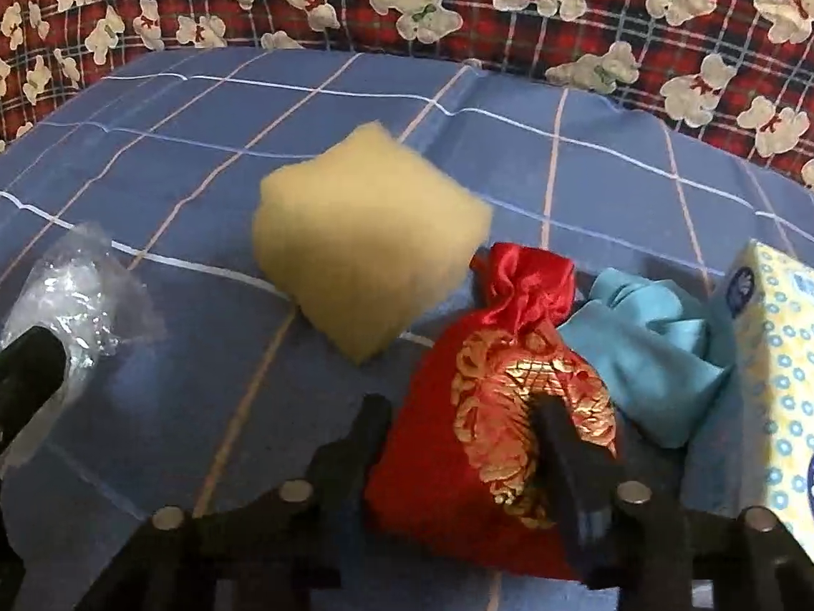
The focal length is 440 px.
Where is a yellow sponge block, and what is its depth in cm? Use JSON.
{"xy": [361, 231], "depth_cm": 12.8}
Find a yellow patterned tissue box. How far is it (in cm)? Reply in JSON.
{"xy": [811, 432], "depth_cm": 8.6}
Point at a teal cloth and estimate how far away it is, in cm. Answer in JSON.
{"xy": [643, 335], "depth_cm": 14.6}
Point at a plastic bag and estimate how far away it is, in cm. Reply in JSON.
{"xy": [83, 315], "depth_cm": 9.1}
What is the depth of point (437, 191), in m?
0.145
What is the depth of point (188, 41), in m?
0.355
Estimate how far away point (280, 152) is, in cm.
22.4
